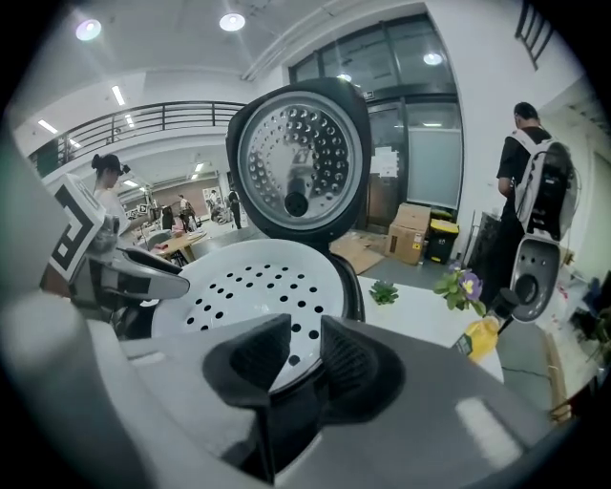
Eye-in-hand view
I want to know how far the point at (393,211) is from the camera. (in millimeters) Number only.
2392
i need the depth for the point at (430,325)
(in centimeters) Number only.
25.8
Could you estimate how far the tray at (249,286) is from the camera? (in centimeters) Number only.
17.0
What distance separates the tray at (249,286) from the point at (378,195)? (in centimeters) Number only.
288.6
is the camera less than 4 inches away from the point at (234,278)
no
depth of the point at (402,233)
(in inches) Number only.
65.6
